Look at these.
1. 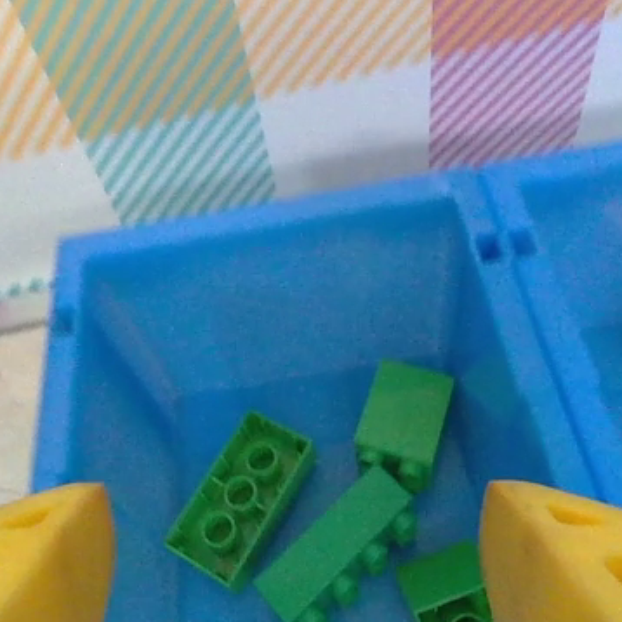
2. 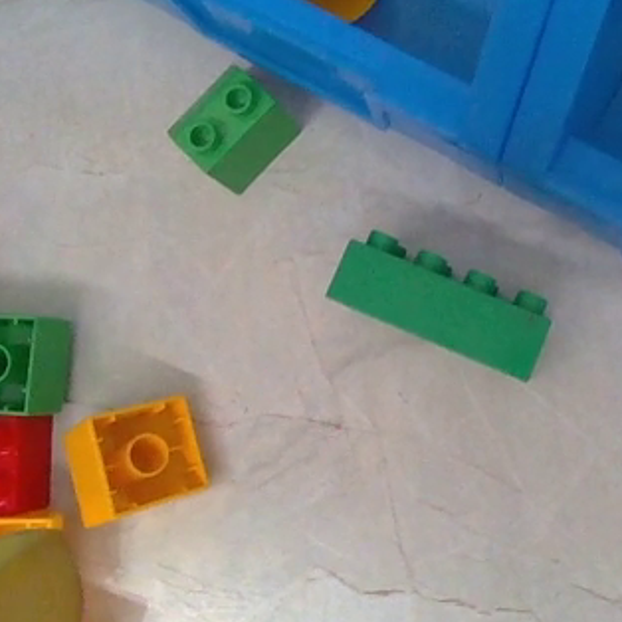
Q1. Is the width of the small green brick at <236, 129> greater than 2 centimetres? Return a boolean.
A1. True

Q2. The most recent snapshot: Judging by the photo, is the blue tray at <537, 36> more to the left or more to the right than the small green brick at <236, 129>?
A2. right

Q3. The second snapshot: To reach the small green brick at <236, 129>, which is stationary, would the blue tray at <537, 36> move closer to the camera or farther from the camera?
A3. farther

